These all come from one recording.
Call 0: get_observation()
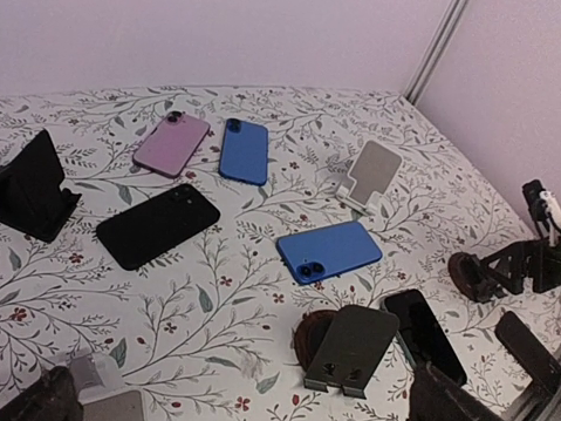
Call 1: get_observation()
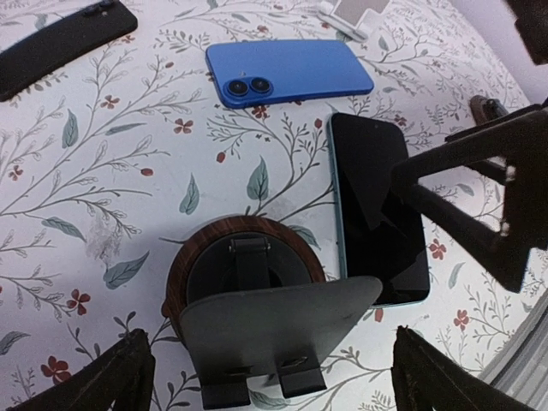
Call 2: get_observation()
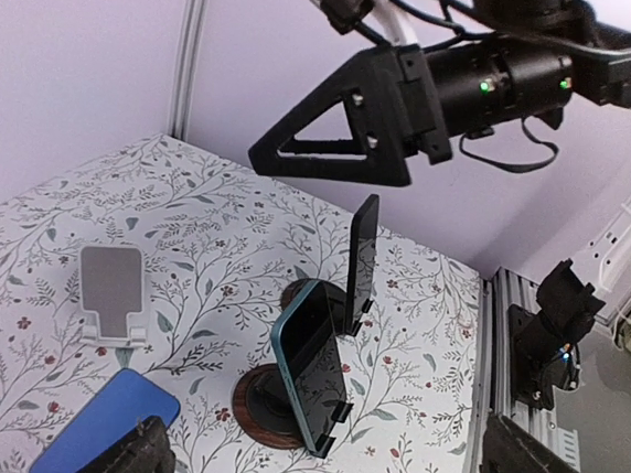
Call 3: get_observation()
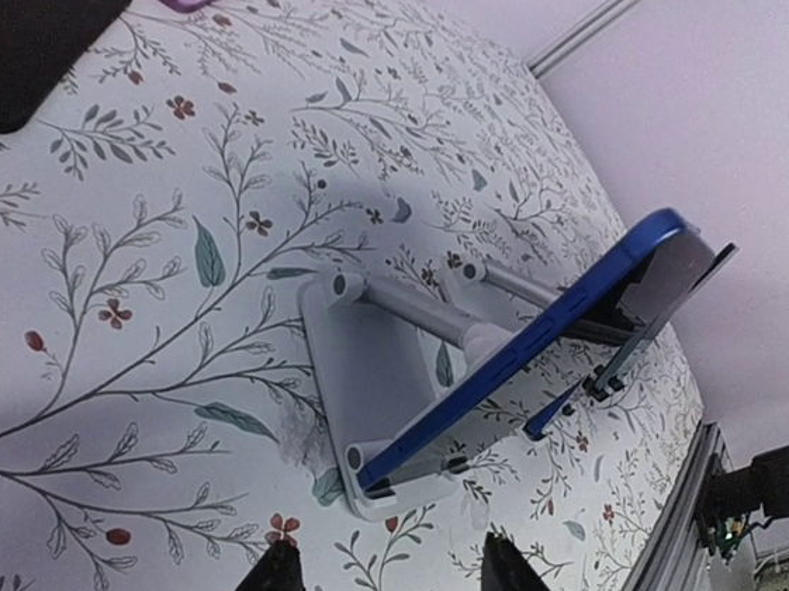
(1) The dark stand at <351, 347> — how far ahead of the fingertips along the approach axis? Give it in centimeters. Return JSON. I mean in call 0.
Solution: {"answer_cm": 19.5}
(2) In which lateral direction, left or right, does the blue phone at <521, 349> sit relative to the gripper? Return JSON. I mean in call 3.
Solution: {"answer": "right"}
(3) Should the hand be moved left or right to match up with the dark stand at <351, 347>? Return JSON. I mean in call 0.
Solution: {"answer": "right"}
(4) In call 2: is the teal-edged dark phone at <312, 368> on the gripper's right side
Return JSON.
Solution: {"answer": false}
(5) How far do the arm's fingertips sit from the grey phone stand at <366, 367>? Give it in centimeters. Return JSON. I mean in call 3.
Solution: {"answer_cm": 13.5}
